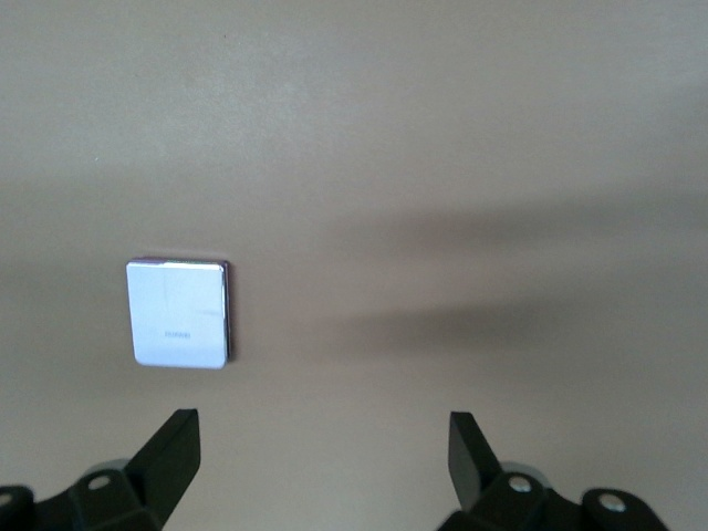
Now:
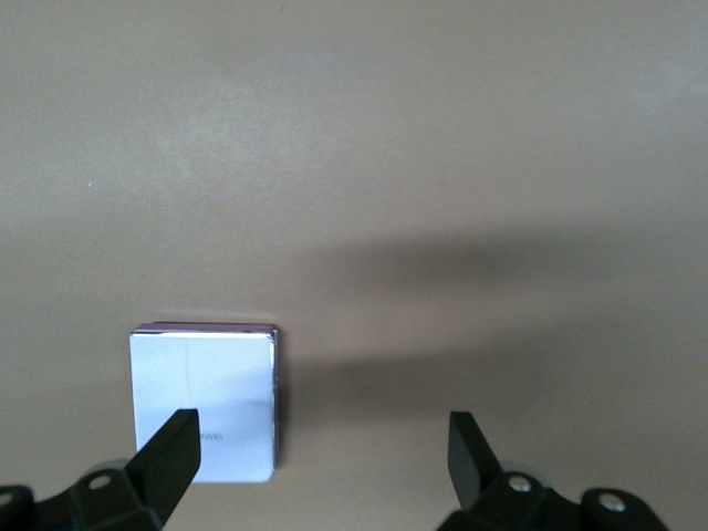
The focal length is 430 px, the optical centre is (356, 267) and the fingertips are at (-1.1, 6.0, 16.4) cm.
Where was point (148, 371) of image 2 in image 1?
[139, 289]
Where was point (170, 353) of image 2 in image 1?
[154, 278]
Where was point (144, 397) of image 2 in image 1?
[137, 307]
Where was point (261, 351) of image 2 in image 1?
[215, 277]
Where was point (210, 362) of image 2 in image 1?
[181, 285]
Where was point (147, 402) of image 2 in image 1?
[140, 310]
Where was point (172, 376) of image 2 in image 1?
[155, 293]
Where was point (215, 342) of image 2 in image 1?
[184, 271]
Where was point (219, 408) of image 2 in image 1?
[188, 316]
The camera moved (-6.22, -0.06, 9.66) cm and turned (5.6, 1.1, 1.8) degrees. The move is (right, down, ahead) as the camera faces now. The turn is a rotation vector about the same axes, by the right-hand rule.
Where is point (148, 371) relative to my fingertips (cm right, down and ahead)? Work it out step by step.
Same point in image 1: (139, 289)
Lens distortion: small
With the camera's turn undone = (139, 289) rotated by (-5.6, -1.1, -1.8) degrees = (128, 339)
Shift in y = 339 - 371 = -32 px
Pixels from centre = 339 - 267 = 72 px
Depth = (focal length * move down - pixels from centre * move ahead) / shift = (430 * (-0.06) - 72 * 9.66) / (-32) = (-25.8 - 695.52) / (-32) = -721.32 / (-32) = 22.5 cm
Right of the camera = (x - centre x) * depth / focal length = (148 - 356) * 22.5 / 430 = -10.9 cm
Down from the camera = (y - centre y) * depth / focal length = (371 - 267) * 22.5 / 430 = 5.4 cm
Offset = (right, down, depth) - fingertips = (-10.9, 5.4, 22.5) - (-1.1, 6.0, 16.4) = (-9.8, -0.6, 6.1) cm
Would the fingertips close on that exact spot? no
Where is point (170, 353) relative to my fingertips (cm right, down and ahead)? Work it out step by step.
Same point in image 1: (154, 278)
Lens distortion: small
With the camera's turn undone = (154, 278) rotated by (-5.6, -1.1, -1.8) degrees = (143, 327)
Shift in x = 143 - 170 = -27 px
Pixels from centre = 143 - 356 = -213 px
Depth = (focal length * move right - pixels from centre * move ahead) / shift = (430 * (-6.22) - (-213) * 9.66) / (-27) = (-2674.6 - (-2057.58)) / (-27) = -617.02 / (-27) = 22.9 cm
Right of the camera = (x - centre x) * depth / focal length = (170 - 356) * 22.9 / 430 = -9.9 cm
Down from the camera = (y - centre y) * depth / focal length = (353 - 267) * 22.9 / 430 = 4.6 cm
Offset = (right, down, depth) - fingertips = (-9.9, 4.6, 22.9) - (-1.1, 6.0, 16.4) = (-8.8, -1.4, 6.5) cm
Would the fingertips close on that exact spot? no
